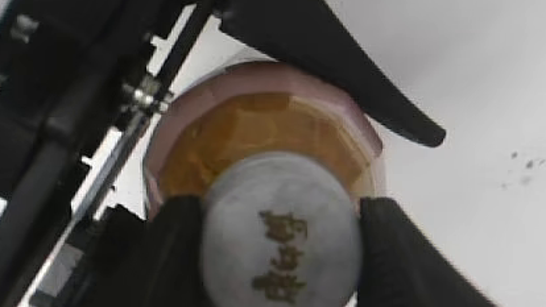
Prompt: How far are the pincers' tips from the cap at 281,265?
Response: 17 mm.

